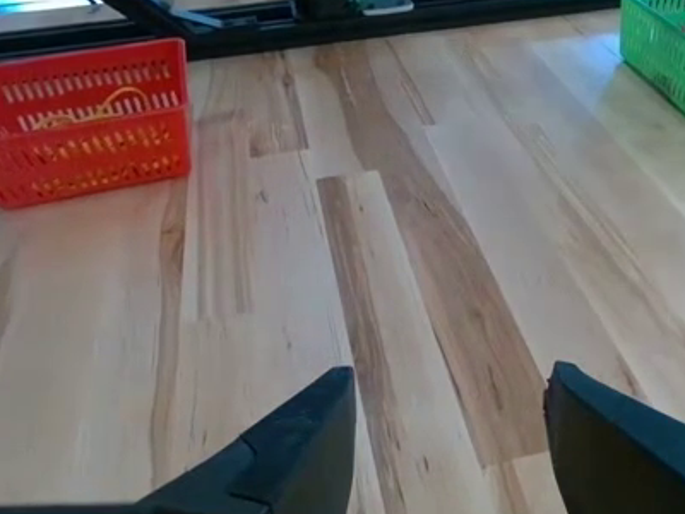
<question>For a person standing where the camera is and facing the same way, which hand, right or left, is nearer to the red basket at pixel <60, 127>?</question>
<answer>left</answer>
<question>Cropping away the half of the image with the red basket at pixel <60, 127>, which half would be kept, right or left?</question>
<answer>right</answer>
